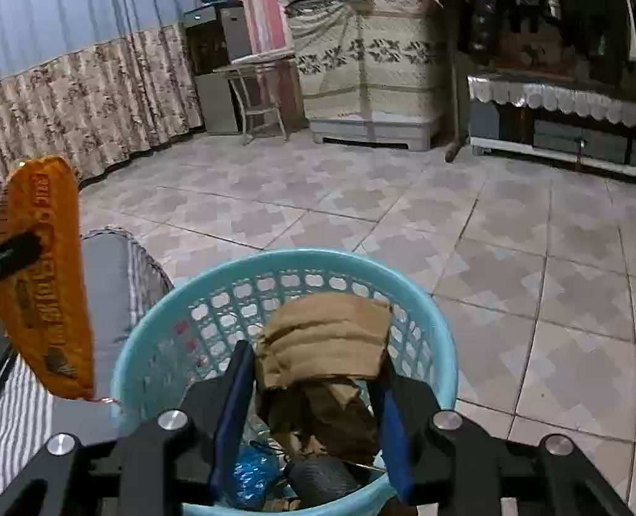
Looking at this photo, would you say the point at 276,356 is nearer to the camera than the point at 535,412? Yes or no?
Yes
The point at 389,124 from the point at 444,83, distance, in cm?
39 cm
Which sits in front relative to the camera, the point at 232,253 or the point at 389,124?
The point at 232,253
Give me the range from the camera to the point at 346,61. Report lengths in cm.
180 cm
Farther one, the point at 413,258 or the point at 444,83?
The point at 444,83
